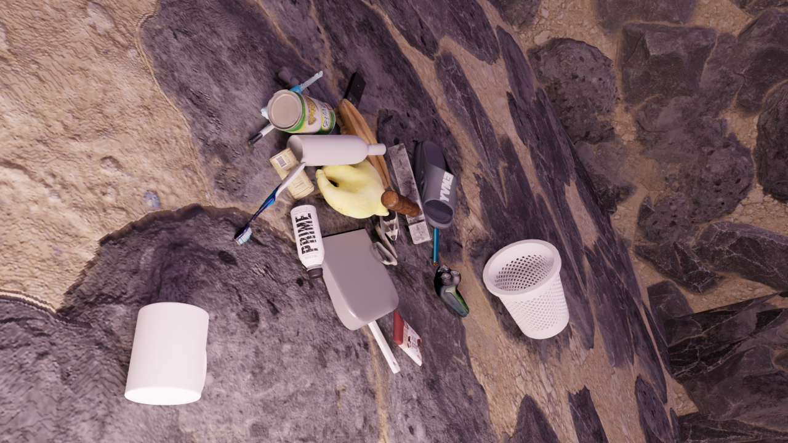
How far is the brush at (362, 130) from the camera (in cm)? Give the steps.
Opposite edges: (336, 107), (390, 182)
Physical size parallel to the image plane ≈ 18.4 cm
Apparent size = √((390 - 336)² + (182 - 107)²) = 92 px
Focal length ≈ 560 px
Depth = focal length · physical size / apparent size = 560 · 18.4 / 92 = 112.0 cm
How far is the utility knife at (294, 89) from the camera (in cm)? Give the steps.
Opposite edges: (261, 115), (322, 70)
Physical size parallel to the image plane ≈ 13.2 cm
Apparent size = √((322 - 261)² + (115 - 70)²) = 76 px
Depth = focal length · physical size / apparent size = 560 · 13.2 / 76 = 97.3 cm
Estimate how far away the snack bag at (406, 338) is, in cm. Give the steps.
Opposite edges: (395, 310), (420, 366)
Physical size parallel to the image plane ≈ 11.0 cm
Apparent size = √((420 - 395)² + (366 - 310)²) = 61 px
Depth = focal length · physical size / apparent size = 560 · 11.0 / 61 = 101.0 cm
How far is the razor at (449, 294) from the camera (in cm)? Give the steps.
Opposite edges: (445, 265), (458, 315)
Physical size parallel to the image plane ≈ 11.0 cm
Apparent size = √((458 - 445)² + (315 - 265)²) = 52 px
Depth = focal length · physical size / apparent size = 560 · 11.0 / 52 = 118.5 cm
